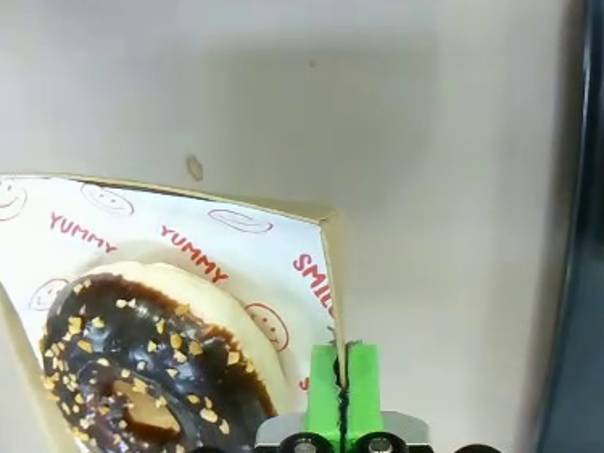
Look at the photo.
Is the point at (208, 158) or is the point at (229, 241) the farther one from the camera?
the point at (208, 158)

The point at (5, 423) — depth?
48.1 cm

Measure the point at (398, 142) to the point at (229, 241), straight line.
20.0 cm

What's the distance from my viewpoint to the point at (229, 331)?
15.6 cm

What's the z-distance of the point at (398, 142) from the camera?
33.0 cm

Give me the depth of the point at (508, 376).
37.1 cm

